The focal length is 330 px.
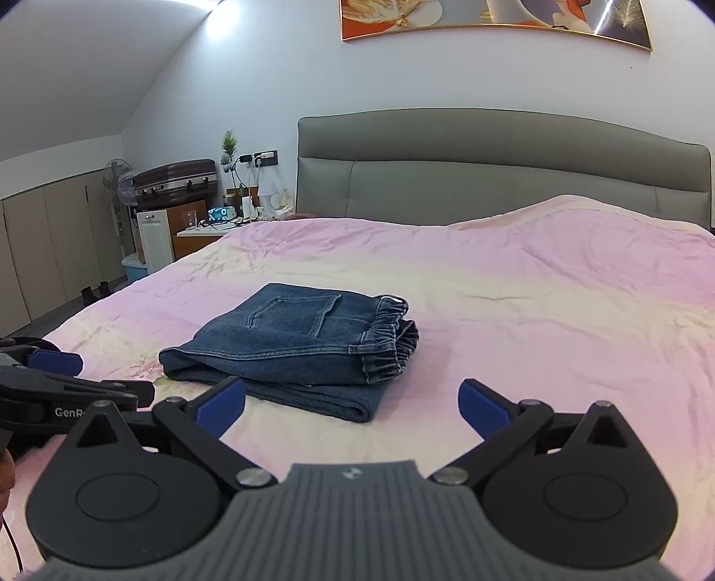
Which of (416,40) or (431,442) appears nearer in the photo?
(431,442)

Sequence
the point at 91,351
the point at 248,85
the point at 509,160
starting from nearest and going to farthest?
the point at 91,351 → the point at 509,160 → the point at 248,85

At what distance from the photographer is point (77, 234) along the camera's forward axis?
2373 millimetres

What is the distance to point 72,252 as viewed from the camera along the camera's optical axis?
234.4 centimetres

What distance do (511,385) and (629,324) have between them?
34.6 centimetres

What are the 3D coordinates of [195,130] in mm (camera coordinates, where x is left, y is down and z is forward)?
(1153, -1283, 2078)

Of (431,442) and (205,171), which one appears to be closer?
(431,442)

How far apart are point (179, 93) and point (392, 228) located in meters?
2.256

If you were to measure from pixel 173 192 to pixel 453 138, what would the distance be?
1.673 meters

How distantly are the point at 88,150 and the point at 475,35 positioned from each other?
340.4cm

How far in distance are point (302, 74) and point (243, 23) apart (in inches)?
28.62

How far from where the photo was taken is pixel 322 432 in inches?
13.97

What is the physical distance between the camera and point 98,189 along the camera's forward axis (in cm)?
249.5

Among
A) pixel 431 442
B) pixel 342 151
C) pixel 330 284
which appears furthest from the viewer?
pixel 342 151

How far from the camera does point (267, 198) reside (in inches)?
74.44

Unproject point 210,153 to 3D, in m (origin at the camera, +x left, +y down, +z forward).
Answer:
(0.999, -1.066, 2.083)

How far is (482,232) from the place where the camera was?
100.6 cm

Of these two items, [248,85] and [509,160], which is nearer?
[509,160]

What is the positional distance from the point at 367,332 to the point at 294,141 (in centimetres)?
165.6

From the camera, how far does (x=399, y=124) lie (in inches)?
52.59

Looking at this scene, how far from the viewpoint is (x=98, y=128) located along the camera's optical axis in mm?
2261

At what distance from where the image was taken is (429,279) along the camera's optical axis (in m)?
0.748

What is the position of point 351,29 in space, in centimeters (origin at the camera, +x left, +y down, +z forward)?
(0.1, -143.4, 134.4)
